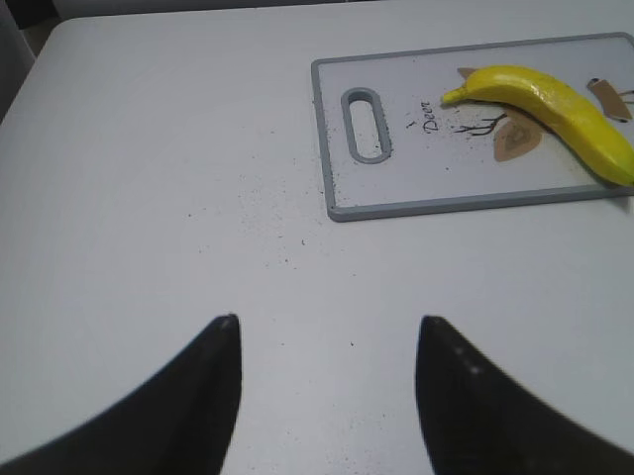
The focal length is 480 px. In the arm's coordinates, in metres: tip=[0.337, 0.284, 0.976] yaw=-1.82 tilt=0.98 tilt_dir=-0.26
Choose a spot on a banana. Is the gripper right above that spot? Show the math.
Banana: pixel (525, 88)
Spot straight below the gripper: below the image
Offset right in the image ≈ 0.189 m
Offset up in the image ≈ 0.327 m
Image right, in the arm's axes = (cos(yaw), sin(yaw)) = (cos(-1.82), sin(-1.82)) = (-0.247, -0.969)
Image up, in the arm's axes = (-sin(yaw), cos(yaw)) = (0.969, -0.247)
Move = offset right × image right + offset up × image up = 0.189 × (-0.247, -0.969) + 0.327 × (0.969, -0.247) = (0.270, -0.264) m
Goal = tip + move = (0.337, 0.284) + (0.270, -0.264) = (0.607, 0.020) m
Distance to move = √(0.270² + (-0.264)²) = 0.378 m
Lined up (within 0.02 m)? 0.378 ≥ 0.02, so no
